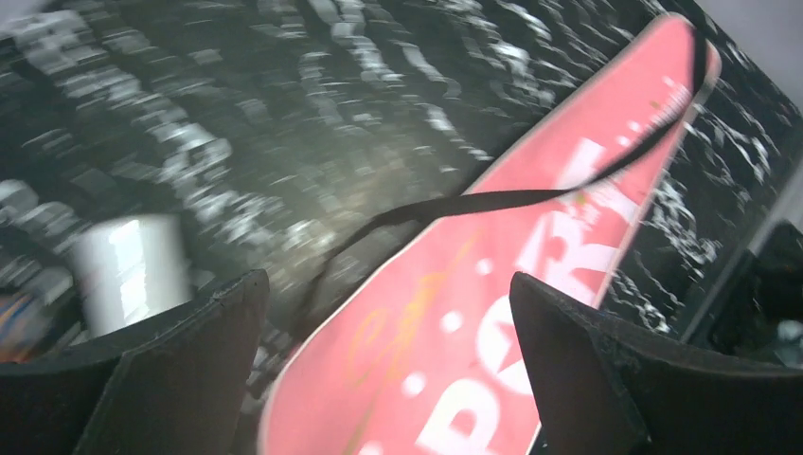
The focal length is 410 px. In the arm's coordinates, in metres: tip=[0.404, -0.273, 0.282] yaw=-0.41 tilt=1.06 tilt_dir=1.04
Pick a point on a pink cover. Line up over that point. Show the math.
Pink cover: at (493, 323)
Going straight down, the gripper lands at: (335, 292)
Offset right in the image ≈ 0.150 m
Offset up in the image ≈ -0.029 m
Image right, in the arm's axes = (cos(yaw), sin(yaw)) = (cos(-0.41), sin(-0.41)) = (0.917, -0.399)
Image up, in the arm's axes = (-sin(yaw), cos(yaw)) = (0.399, 0.917)
Move = offset right * image right + offset up * image up = 0.150 * (0.917, -0.399) + (-0.029) * (0.399, 0.917) = (0.126, -0.086) m
New position = tip + move = (0.404, -0.273) + (0.126, -0.086) = (0.530, -0.359) m
Length of the move = sqrt(0.126^2 + (-0.086)^2) = 0.153 m
Lined up to begin with (within 0.02 m)? 0.153 >= 0.02, so no
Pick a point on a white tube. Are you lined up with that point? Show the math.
White tube: at (128, 266)
Going straight down, the gripper lands at: (335, 292)
Offset right in the image ≈ -0.161 m
Offset up in the image ≈ 0.017 m
Image right, in the arm's axes = (cos(yaw), sin(yaw)) = (cos(-0.41), sin(-0.41)) = (0.917, -0.399)
Image up, in the arm's axes = (-sin(yaw), cos(yaw)) = (0.399, 0.917)
Move = offset right * image right + offset up * image up = -0.161 * (0.917, -0.399) + 0.017 * (0.399, 0.917) = (-0.141, 0.080) m
New position = tip + move = (0.404, -0.273) + (-0.141, 0.080) = (0.263, -0.193) m
Length of the move = sqrt((-0.141)^2 + 0.080^2) = 0.162 m
Lined up (within 0.02 m)? 0.162 >= 0.02, so no
